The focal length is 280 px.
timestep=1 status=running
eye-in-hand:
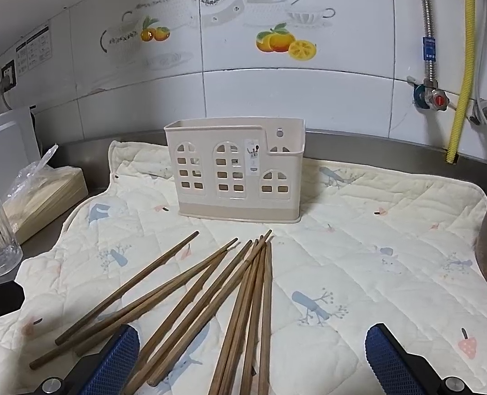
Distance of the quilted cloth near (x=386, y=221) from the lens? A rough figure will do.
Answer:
16 inches
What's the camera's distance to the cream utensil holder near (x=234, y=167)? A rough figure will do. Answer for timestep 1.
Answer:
15 inches
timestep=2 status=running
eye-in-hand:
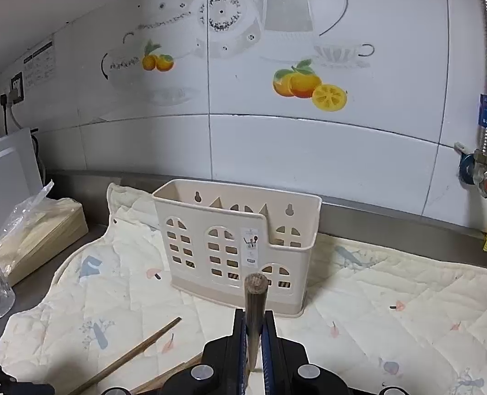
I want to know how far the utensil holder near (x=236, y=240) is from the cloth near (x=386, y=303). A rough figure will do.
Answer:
9 inches
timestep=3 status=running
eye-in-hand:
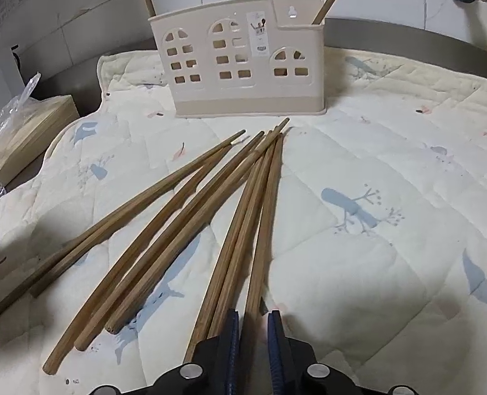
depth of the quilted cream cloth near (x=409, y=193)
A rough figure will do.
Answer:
7 inches
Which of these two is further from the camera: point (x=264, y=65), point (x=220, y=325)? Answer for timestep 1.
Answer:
point (x=264, y=65)
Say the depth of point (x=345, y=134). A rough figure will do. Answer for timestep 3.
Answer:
10 inches
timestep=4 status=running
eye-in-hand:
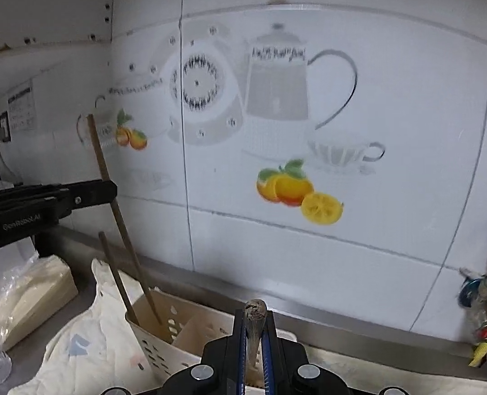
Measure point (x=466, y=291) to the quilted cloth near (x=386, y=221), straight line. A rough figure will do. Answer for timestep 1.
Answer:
7 inches
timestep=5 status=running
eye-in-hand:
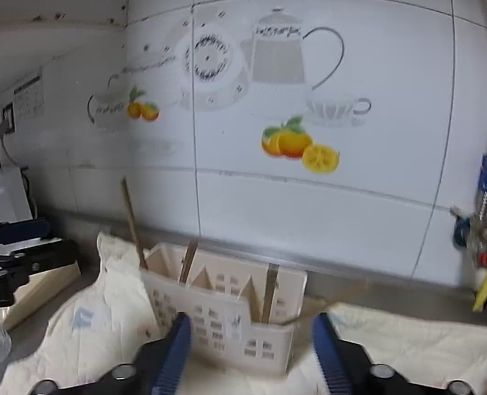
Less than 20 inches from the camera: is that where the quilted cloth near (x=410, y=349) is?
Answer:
yes
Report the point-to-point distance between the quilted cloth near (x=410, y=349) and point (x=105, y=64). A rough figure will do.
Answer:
26 inches
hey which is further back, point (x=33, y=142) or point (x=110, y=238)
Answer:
point (x=33, y=142)
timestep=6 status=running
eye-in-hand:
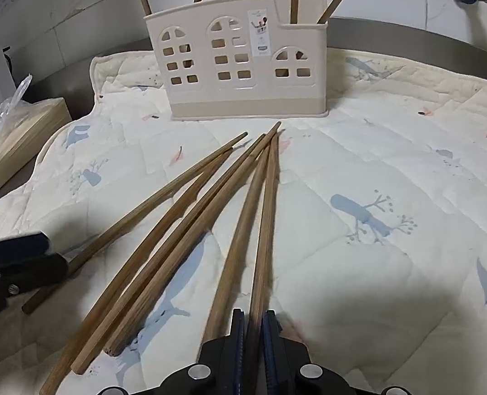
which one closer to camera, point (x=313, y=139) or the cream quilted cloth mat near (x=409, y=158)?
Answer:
the cream quilted cloth mat near (x=409, y=158)
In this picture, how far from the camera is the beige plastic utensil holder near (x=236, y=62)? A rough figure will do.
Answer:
11 inches
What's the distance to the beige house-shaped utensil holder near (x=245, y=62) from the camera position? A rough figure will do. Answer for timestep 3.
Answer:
11 inches
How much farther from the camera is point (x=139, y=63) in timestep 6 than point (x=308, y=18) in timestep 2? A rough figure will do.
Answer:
3 inches
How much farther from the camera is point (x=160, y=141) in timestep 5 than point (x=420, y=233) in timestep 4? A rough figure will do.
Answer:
6 inches
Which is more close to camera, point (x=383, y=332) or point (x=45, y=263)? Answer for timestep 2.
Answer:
point (x=383, y=332)
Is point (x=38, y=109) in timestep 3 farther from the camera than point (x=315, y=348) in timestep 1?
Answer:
yes
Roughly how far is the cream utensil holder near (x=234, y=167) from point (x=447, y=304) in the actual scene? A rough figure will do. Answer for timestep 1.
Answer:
13 inches
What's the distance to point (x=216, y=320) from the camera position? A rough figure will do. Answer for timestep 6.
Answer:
5 inches
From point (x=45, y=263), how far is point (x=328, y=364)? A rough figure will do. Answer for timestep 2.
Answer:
21 inches
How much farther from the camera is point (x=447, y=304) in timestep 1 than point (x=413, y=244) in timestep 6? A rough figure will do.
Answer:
3 inches
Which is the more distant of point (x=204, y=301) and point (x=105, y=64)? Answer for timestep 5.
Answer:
point (x=105, y=64)
